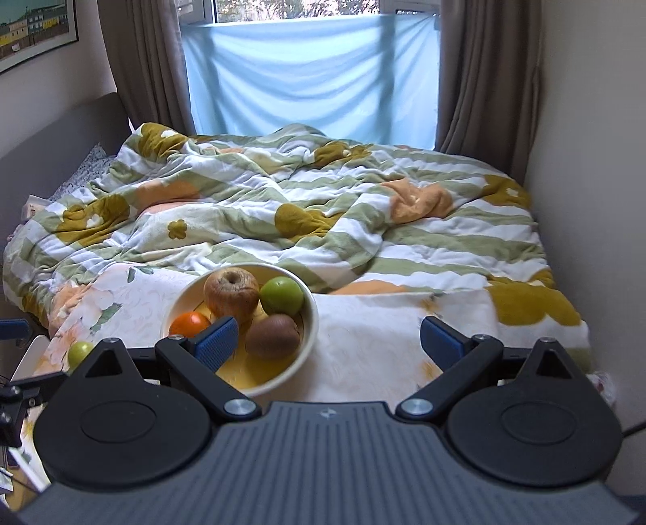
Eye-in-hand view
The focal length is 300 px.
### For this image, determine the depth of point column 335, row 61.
121.8 centimetres

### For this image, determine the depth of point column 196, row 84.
134.8 centimetres

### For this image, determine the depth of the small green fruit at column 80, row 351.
27.4 centimetres

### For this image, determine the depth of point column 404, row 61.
115.7 centimetres

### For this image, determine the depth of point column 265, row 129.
149.2 centimetres

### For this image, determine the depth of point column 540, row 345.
7.4 centimetres

